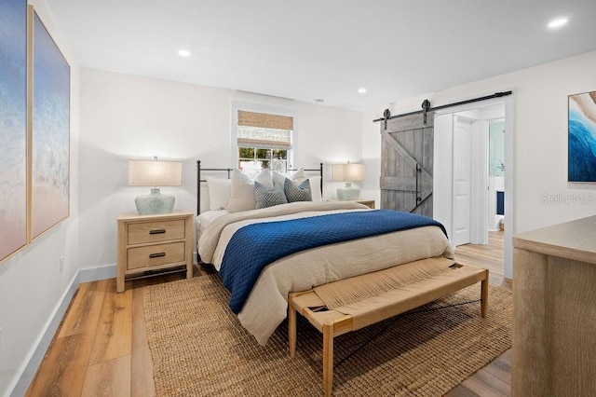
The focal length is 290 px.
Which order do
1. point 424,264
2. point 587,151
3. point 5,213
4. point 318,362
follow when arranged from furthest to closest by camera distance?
point 587,151 > point 424,264 > point 318,362 > point 5,213

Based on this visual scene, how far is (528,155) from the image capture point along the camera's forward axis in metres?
3.14

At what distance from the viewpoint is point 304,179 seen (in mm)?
3912

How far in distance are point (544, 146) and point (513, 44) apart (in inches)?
45.7

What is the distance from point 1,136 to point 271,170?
3170mm

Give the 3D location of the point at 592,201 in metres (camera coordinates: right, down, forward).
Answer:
(2.81, 0.03, 2.74)

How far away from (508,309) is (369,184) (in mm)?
3043

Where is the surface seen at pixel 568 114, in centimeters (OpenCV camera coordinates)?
(268, -83, 284)

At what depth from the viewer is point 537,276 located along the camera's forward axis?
2.44ft

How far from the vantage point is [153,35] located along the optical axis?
7.99 ft

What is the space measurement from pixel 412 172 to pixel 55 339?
4.45 meters

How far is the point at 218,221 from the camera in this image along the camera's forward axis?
265 cm

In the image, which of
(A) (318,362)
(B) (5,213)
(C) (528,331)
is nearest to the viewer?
(C) (528,331)

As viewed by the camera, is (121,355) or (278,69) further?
(278,69)

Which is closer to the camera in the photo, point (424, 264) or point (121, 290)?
point (424, 264)

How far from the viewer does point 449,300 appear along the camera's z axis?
2.57 metres

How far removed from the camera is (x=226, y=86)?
12.2ft

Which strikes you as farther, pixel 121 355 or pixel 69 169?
pixel 69 169

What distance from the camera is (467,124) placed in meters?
4.84

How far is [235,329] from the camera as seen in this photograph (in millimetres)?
2117

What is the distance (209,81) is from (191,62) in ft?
1.84

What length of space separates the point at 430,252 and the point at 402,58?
1.94 m

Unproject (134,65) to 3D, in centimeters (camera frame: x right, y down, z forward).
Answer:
(-174, -142, 306)
